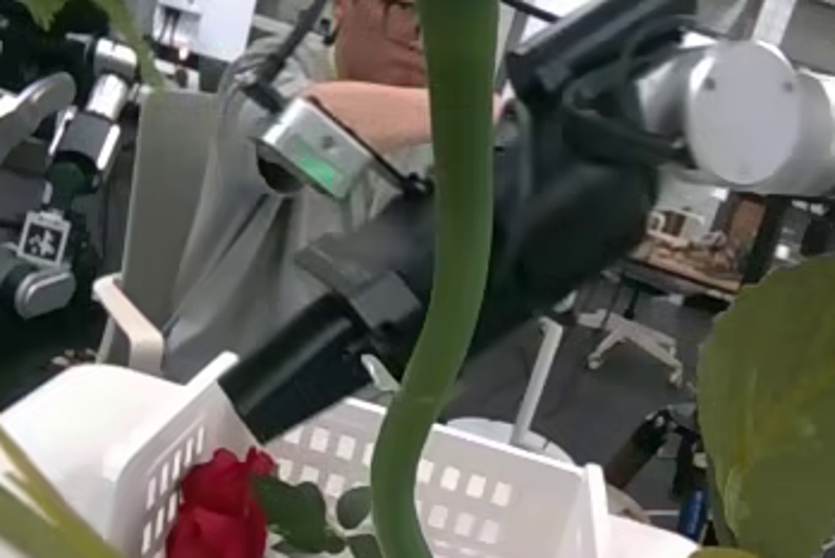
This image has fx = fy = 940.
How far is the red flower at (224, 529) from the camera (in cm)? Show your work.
Actual size: about 6.4 cm
Endpoints: (176, 520), (265, 537)
Size in the image = sqrt((265 - 176)^2 + (537 - 520)^2) = 91 px
Distance from the camera = focal length * actual size / size in the image = 940 * 6.4 / 91 = 66.1 cm
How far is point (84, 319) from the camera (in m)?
2.484
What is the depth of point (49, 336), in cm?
233.9
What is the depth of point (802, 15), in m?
5.539
